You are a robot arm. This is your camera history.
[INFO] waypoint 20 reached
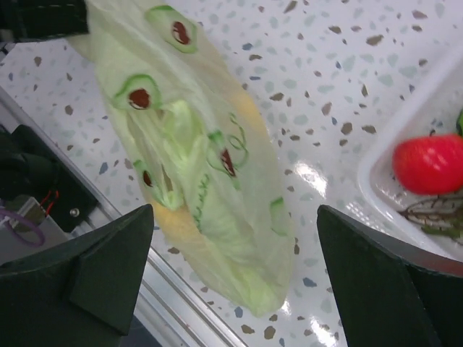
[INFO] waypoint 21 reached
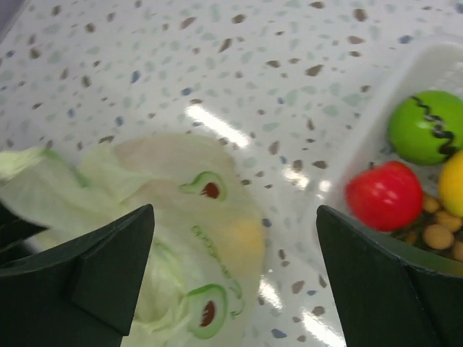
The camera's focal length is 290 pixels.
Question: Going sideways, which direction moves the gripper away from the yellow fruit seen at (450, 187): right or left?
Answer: Left

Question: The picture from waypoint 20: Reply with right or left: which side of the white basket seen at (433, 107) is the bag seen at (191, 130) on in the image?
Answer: Left

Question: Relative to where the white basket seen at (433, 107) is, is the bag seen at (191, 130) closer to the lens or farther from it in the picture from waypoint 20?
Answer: Closer

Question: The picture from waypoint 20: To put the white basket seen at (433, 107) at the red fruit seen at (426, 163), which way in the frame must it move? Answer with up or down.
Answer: Down

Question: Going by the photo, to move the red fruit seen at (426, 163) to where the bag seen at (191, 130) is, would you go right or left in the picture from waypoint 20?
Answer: Left

